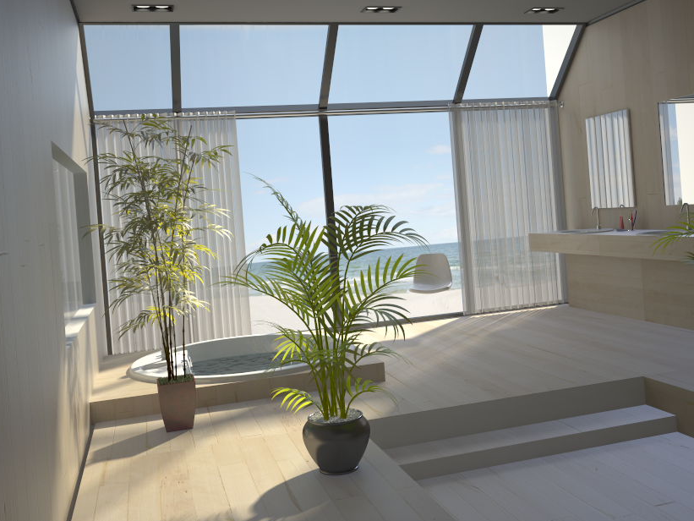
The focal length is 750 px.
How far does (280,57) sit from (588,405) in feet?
46.4

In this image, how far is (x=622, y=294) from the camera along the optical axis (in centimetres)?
666

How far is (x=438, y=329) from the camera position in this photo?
682 cm

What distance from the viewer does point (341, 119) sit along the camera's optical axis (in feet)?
57.0

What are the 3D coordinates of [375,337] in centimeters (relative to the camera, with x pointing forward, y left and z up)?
(664, -25, -68)

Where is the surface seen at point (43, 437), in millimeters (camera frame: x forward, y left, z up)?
(2644, 1039, -604)

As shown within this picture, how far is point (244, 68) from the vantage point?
16954mm

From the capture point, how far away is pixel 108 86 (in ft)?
52.2

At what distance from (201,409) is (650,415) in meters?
2.64

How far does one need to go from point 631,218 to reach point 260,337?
11.0 ft

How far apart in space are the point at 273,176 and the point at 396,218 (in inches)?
120

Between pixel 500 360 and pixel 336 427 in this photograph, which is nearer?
pixel 336 427

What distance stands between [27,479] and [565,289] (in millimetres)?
6240

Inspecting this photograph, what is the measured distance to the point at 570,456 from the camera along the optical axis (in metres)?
4.05

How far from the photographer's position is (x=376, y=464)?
3.39 metres

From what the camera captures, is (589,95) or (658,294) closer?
(658,294)

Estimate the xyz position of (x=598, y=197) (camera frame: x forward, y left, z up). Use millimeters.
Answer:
(7043, -2402, 600)

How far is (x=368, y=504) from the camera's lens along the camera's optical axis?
9.68 feet

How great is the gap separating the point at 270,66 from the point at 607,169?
11.6 metres

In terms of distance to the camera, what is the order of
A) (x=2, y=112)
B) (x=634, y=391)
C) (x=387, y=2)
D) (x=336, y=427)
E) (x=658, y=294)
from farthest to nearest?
(x=658, y=294), (x=387, y=2), (x=634, y=391), (x=336, y=427), (x=2, y=112)

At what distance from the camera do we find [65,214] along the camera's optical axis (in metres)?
4.35

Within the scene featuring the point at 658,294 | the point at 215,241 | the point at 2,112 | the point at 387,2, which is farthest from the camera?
the point at 215,241

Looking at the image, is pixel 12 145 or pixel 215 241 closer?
pixel 12 145
